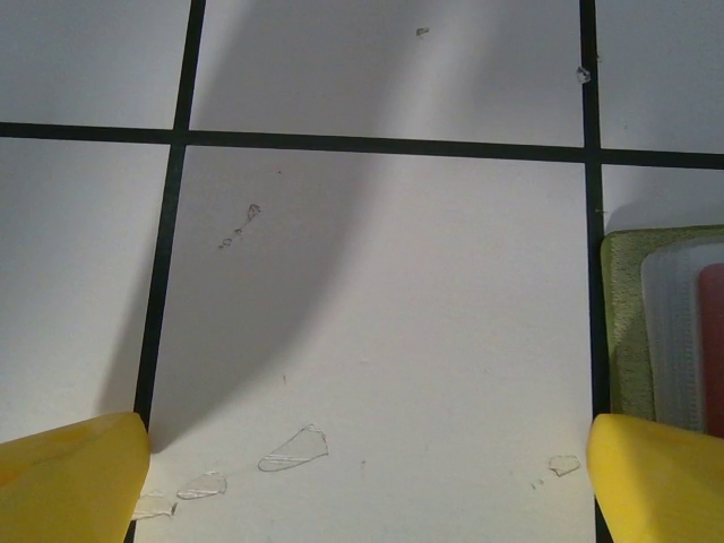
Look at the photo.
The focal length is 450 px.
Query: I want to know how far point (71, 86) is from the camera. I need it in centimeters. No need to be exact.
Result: 11 centimeters or so.
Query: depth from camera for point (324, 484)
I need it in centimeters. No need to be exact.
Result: I'd estimate 9 centimeters.
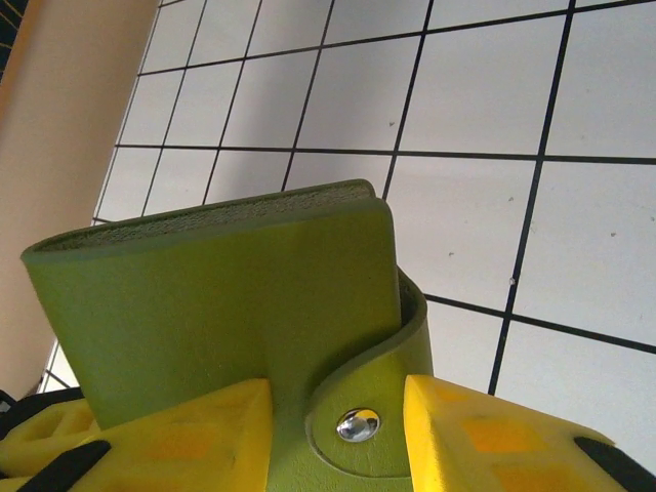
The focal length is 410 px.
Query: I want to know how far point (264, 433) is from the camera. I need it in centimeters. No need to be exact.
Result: 9 centimeters or so.
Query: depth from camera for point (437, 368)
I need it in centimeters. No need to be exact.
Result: I'd estimate 26 centimeters.
